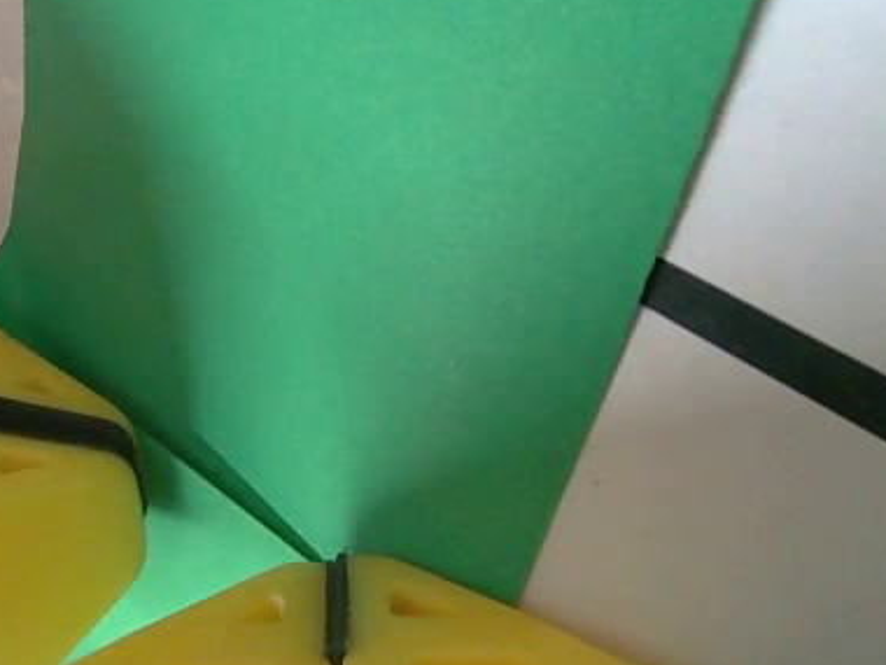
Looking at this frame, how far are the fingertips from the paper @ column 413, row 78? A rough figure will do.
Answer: 2 inches
